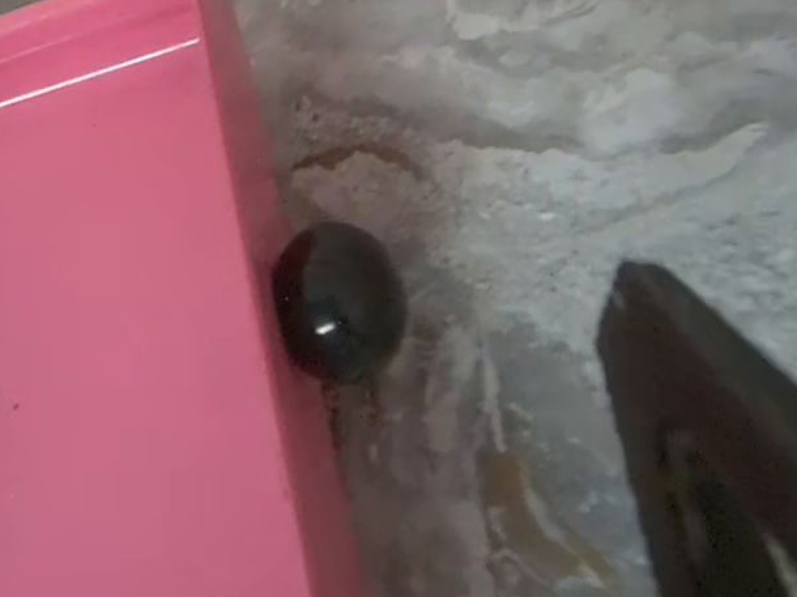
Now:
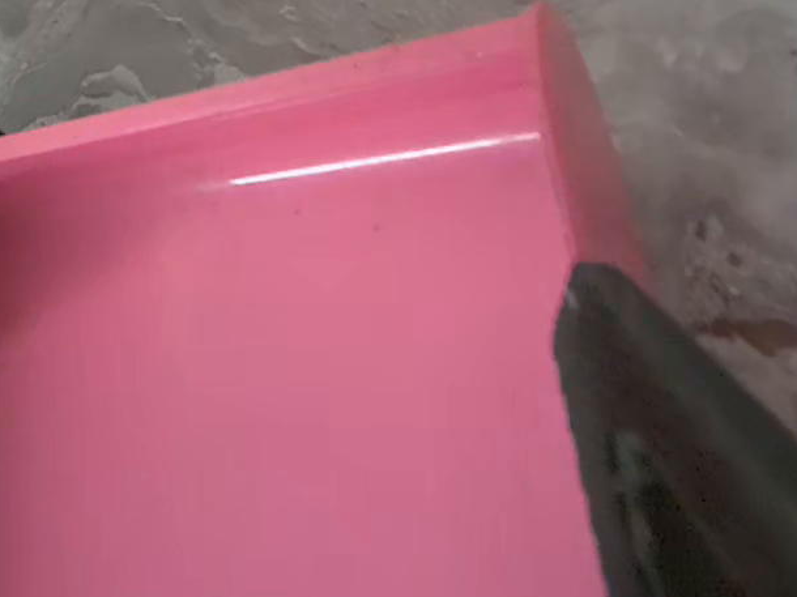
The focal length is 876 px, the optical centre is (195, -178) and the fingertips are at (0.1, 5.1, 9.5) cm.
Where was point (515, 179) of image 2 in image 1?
[185, 76]
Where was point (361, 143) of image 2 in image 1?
[77, 62]
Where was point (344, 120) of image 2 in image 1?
[65, 44]
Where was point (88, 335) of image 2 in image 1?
out of view
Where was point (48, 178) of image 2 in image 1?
out of view
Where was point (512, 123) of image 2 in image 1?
[182, 33]
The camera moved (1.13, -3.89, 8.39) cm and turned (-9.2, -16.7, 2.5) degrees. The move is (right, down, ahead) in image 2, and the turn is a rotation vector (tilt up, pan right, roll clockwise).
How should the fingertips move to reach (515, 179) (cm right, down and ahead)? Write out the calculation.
In image 1: (185, 76)
Lens distortion: small
Without the rotation = (185, 76) rotated by (9.2, 16.7, -2.5) degrees = (452, -70)
Parallax in y = -70 - 179 = -249 px
Pixels from centre = -70 - (-178) = 108 px
Depth = (focal length * move down - pixels from centre * move ahead) / parallax = (876 * (-3.89) - 108 * 8.39) / (-249) = (-3407.64 - 906.12) / (-249) = -4313.76 / (-249) = 17.3 cm
Right of the camera: about 6.3 cm
Down from the camera: about 6.6 cm
From the fingertips = (right, down, depth) - fingertips = (6.3, 6.6, 17.3) - (0.1, 5.1, 9.5) = (6.2, 1.5, 7.8) cm
Would closing now pinch that exact spot? no
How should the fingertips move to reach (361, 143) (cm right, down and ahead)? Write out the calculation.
In image 1: (77, 62)
Lens distortion: small
Without the rotation = (77, 62) rotated by (9.2, 16.7, -2.5) degrees = (342, -85)
Parallax in y = -85 - 143 = -228 px
Pixels from centre = -85 - (-178) = 93 px
Depth = (focal length * move down - pixels from centre * move ahead) / parallax = (876 * (-3.89) - 93 * 8.39) / (-228) = (-3407.64 - 780.27) / (-228) = -4187.91 / (-228) = 18.4 cm
Right of the camera: about 3.5 cm
Down from the camera: about 6.3 cm
From the fingertips = (right, down, depth) - fingertips = (3.5, 6.3, 18.4) - (0.1, 5.1, 9.5) = (3.4, 1.2, 8.9) cm
Would closing now pinch that exact spot? no
